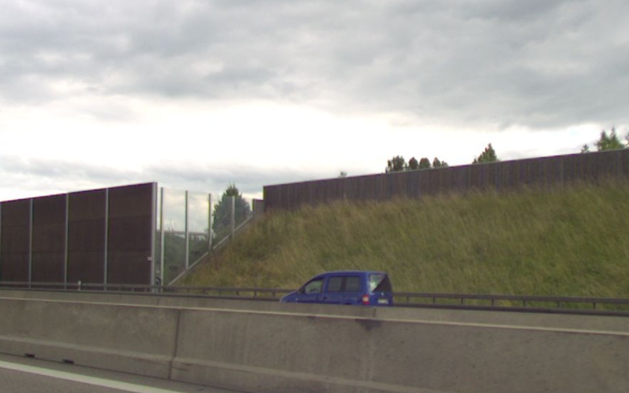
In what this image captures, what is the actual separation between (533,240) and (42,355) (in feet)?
95.3

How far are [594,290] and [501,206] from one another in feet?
33.8

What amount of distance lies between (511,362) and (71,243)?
4816cm

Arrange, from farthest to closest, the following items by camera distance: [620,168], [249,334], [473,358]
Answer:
1. [620,168]
2. [249,334]
3. [473,358]

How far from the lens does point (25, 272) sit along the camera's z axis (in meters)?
54.8

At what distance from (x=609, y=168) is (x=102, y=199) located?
101 ft

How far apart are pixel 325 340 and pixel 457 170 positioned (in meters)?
37.3

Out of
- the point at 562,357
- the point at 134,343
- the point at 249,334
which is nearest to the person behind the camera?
the point at 562,357

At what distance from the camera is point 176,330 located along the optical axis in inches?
371

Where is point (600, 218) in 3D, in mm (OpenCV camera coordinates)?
(13645, 1011, 35571)

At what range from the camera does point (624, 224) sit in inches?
1351

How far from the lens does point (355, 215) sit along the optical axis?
151ft

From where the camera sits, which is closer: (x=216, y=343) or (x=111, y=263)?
(x=216, y=343)

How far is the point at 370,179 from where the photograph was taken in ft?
158

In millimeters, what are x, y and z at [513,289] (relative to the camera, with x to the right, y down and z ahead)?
(8874, 4034, 33128)

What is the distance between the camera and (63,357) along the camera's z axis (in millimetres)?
10899

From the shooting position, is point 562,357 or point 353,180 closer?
point 562,357

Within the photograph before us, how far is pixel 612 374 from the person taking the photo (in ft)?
18.7

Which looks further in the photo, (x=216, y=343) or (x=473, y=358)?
(x=216, y=343)

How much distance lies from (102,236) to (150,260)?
216 inches

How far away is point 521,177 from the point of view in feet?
135

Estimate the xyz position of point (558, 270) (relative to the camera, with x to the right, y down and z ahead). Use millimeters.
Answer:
(10913, 3241, 33206)

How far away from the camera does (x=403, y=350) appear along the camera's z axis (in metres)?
7.05
